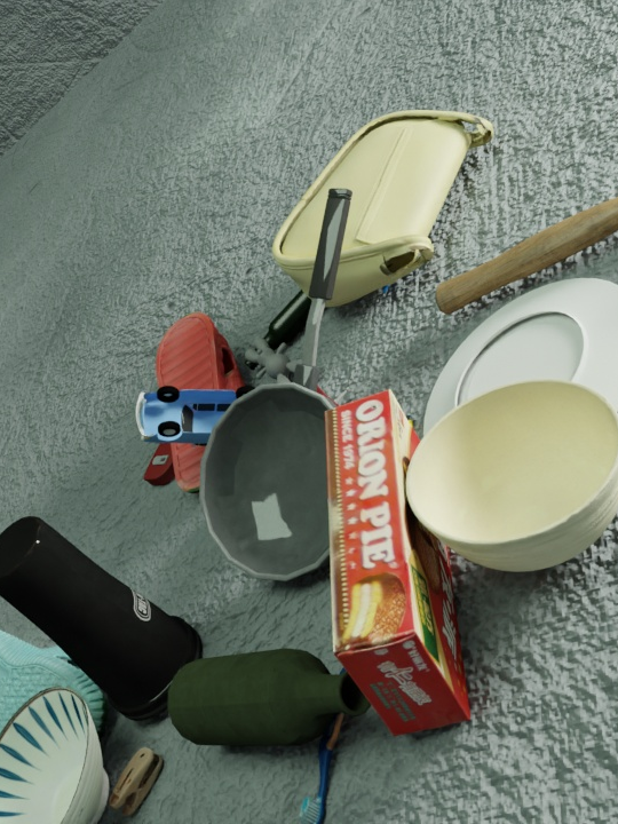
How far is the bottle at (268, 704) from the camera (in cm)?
80.9
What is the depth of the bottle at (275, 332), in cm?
120.2
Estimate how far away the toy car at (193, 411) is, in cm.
111.1
